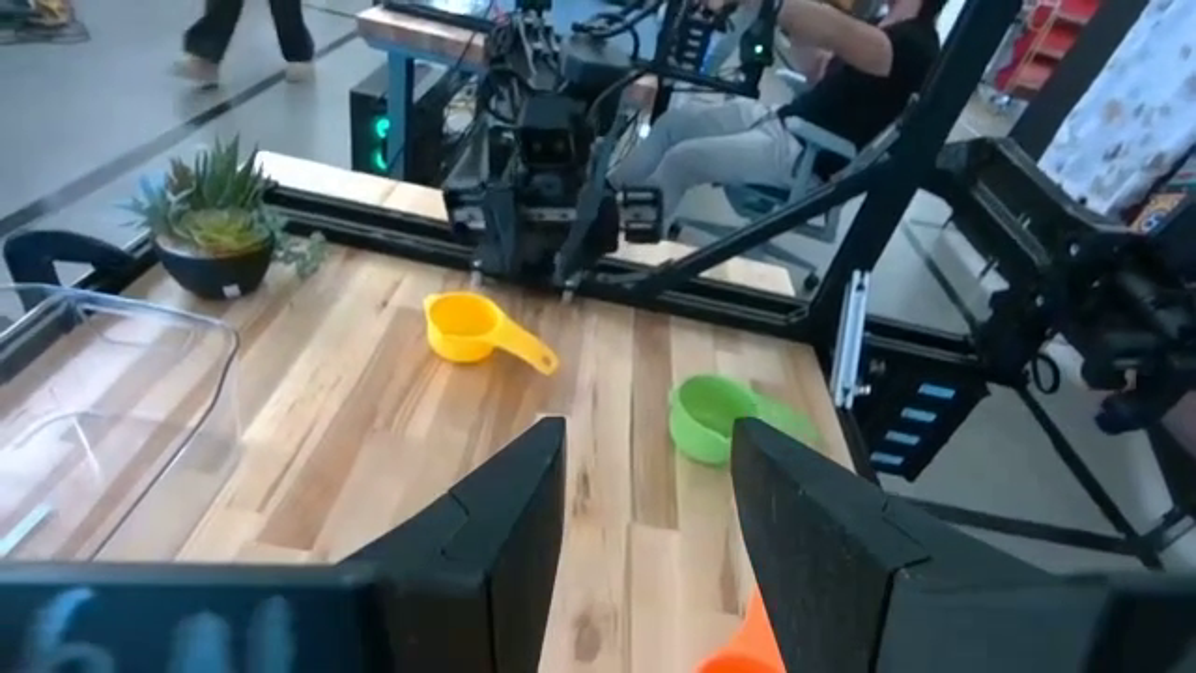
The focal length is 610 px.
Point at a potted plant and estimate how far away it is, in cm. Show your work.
Location: (213, 225)
Endpoints: (168, 272), (262, 202)
Size in pixels = sqrt((262 - 168)^2 + (272 - 202)^2) = 117 px
Actual size: about 10.7 cm
Depth = focal length * actual size / size in pixels = 610 * 10.7 / 117 = 55.8 cm
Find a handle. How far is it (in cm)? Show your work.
Location: (512, 337)
Endpoints: (497, 329), (556, 366)
Size in pixels = sqrt((556 - 497)^2 + (366 - 329)^2) = 70 px
Actual size: about 6.6 cm
Depth = focal length * actual size / size in pixels = 610 * 6.6 / 70 = 57.5 cm
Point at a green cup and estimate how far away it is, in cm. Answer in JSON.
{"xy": [712, 400], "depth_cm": 57.5}
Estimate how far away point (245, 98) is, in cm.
299.2
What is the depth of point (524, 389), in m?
0.582
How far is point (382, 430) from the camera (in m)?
0.507
